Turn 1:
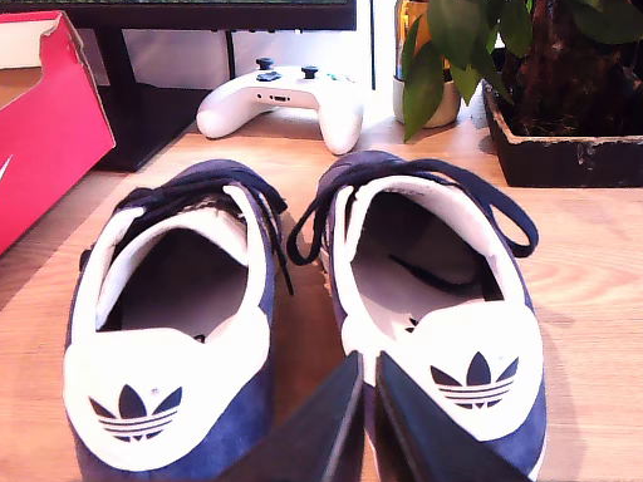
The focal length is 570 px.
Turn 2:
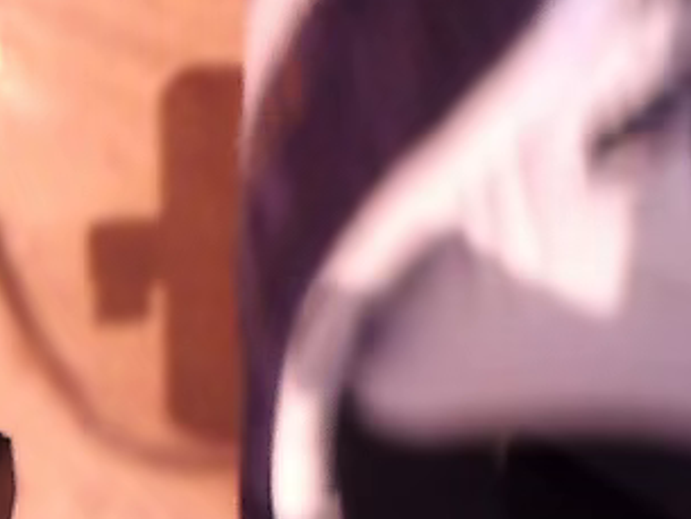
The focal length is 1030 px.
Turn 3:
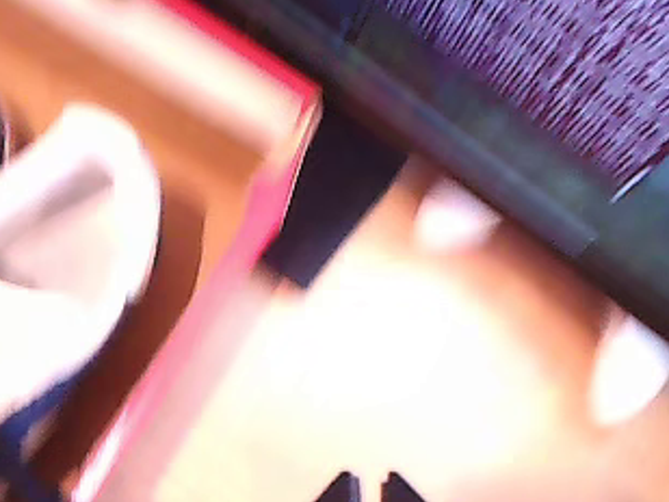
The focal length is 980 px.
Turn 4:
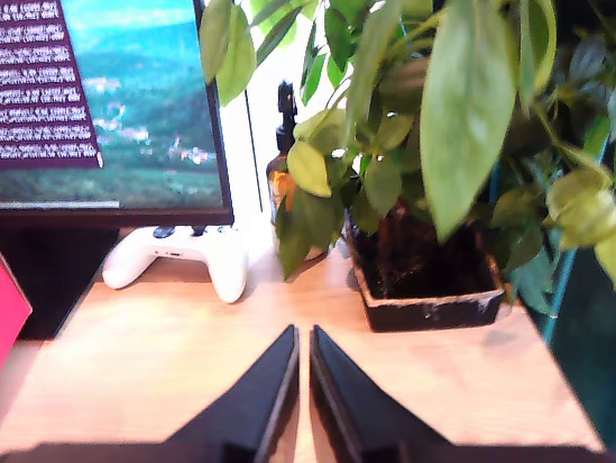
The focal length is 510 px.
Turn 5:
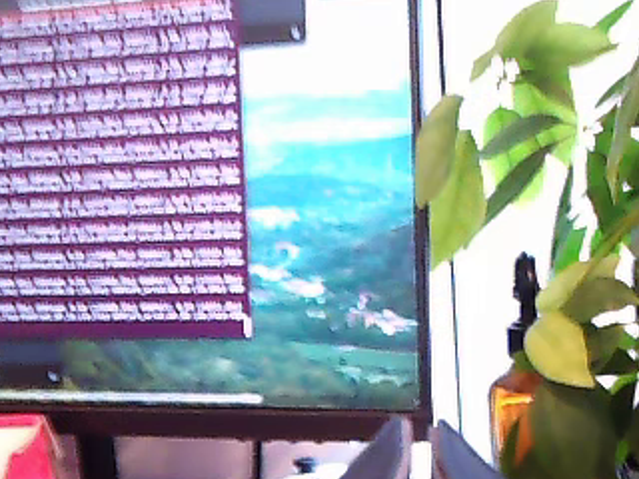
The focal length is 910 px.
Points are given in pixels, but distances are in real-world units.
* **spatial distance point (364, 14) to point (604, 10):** 18.4 cm.
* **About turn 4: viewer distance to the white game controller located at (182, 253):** 53.2 cm.
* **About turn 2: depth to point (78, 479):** 18.5 cm.
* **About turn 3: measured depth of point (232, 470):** 45.8 cm.
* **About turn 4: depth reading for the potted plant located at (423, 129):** 16.6 cm.
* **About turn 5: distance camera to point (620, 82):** 52.4 cm.
